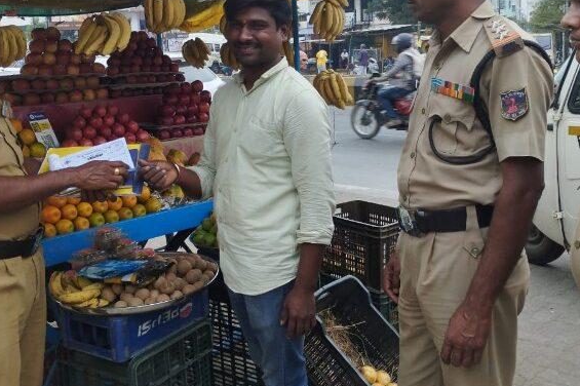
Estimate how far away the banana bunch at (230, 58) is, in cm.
491.8
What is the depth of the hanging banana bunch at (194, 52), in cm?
565.2
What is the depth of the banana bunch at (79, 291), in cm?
273.2
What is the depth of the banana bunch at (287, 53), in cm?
484.0
